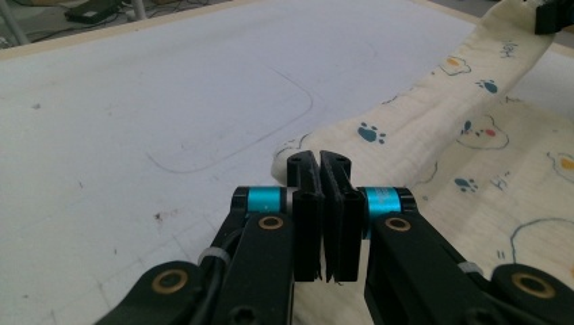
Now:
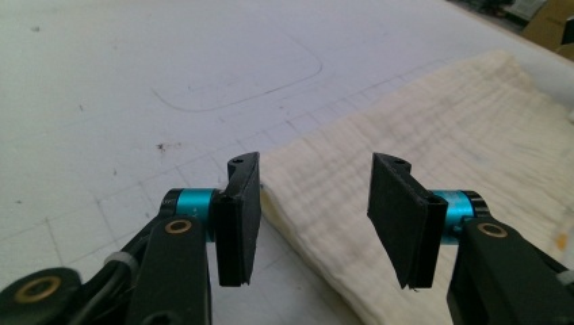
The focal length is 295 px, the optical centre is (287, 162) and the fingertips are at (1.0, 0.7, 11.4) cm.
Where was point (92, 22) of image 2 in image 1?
[88, 90]
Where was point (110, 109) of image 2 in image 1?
[108, 181]
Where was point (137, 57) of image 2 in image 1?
[131, 121]
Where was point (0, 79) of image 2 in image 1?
[5, 165]
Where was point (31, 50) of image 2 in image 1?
[33, 130]
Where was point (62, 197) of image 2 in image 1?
[67, 284]
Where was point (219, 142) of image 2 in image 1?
[215, 203]
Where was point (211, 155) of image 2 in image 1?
[207, 218]
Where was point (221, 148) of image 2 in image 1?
[216, 209]
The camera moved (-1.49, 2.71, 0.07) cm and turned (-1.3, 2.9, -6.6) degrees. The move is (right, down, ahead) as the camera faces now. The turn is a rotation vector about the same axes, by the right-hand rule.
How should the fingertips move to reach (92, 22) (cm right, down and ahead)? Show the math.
In image 1: (88, 90)
Lens distortion: small
With the camera's turn undone = (88, 90) rotated by (1.3, -2.9, 6.6) degrees = (75, 56)
Shift in y = 56 − 22 = 34 px
Pixels from centre = 56 − 162 = -106 px
Depth = (focal length × move down − pixels from centre × move ahead) / shift = (295 × 2.71 − (-106) × 0.07) / 34 = (799.45 − (-7.42)) / 34 = 806.87 / 34 = 23.7 cm
Right of the camera ≈ -15.8 cm
Down from the camera ≈ -11.4 cm
Offset = (right, down, depth) − fingertips = (-15.8, -11.4, 23.7) − (1.0, 0.7, 11.4) = (-16.8, -12.1, 12.3) cm
Between the fingers? no
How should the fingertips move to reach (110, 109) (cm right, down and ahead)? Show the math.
In image 1: (108, 181)
Lens distortion: small
With the camera's turn undone = (108, 181) rotated by (1.3, -2.9, 6.6) degrees = (86, 153)
Shift in y = 153 − 109 = 44 px
Pixels from centre = 153 − 162 = -9 px
Depth = (focal length × move down − pixels from centre × move ahead) / shift = (295 × 2.71 − (-9) × 0.07) / 44 = (799.45 − (-0.63)) / 44 = 800.08 / 44 = 18.2 cm
Right of the camera = (x − centre x) × depth / focal length = (110 − 287) × 18.2 / 295 = -10.9 cm
Down from the camera = (y − centre y) × depth / focal length = (109 − 162) × 18.2 / 295 = -3.3 cm
Offset = (right, down, depth) − fingertips = (-10.9, -3.3, 18.2) − (1.0, 0.7, 11.4) = (-11.9, -4.0, 6.8) cm
Between the fingers? no
